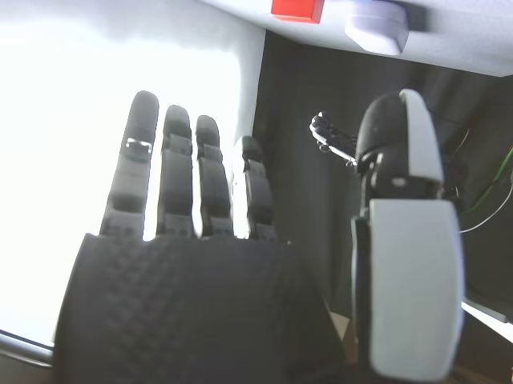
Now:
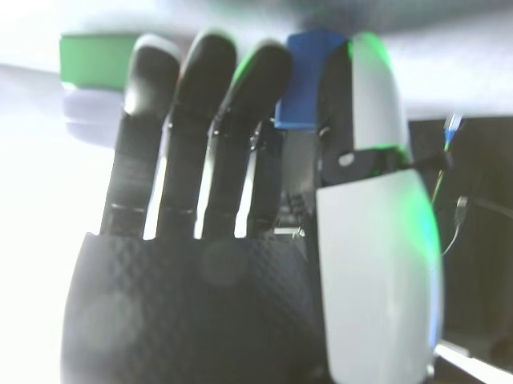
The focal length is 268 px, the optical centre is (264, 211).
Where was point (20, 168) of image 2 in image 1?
[150, 68]
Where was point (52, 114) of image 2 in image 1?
[177, 28]
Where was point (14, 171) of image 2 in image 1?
[146, 69]
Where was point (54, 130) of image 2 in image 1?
[177, 42]
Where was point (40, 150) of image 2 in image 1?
[165, 56]
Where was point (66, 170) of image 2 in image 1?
[180, 78]
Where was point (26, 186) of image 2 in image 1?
[151, 83]
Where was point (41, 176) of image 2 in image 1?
[162, 78]
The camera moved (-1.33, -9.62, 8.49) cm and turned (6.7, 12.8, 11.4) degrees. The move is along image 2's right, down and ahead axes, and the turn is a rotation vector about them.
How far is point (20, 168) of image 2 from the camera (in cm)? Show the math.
Same point in image 1: (150, 68)
Lens distortion: too large to triangulate
Depth: about 38.0 cm
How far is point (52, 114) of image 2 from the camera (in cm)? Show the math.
Same point in image 1: (177, 28)
Lens distortion: too large to triangulate
Depth: about 40.5 cm
